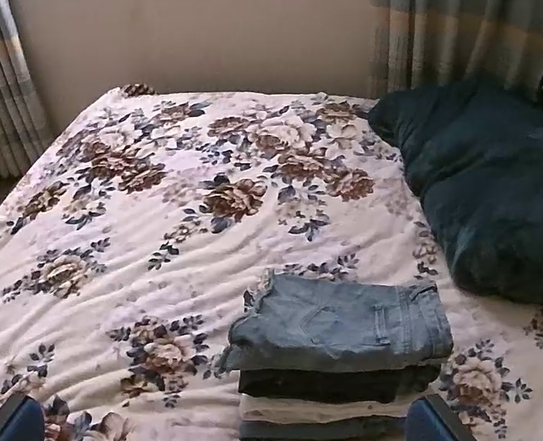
The estimated distance from the surface at (352, 68) to the surface at (9, 188) is 180 centimeters.
The surface at (271, 330) and the surface at (352, 68) differ in depth, and the closer of them is the surface at (271, 330).
From the viewpoint of this photo, the surface at (442, 167) is 102 centimeters away.
The surface at (39, 142) sits 195 centimeters from the camera.
In the real scene, the surface at (39, 142) and the surface at (1, 39) are separated by 57 centimeters, point to point.
Seen from the camera, the surface at (322, 1) lies at a depth of 153 centimeters.
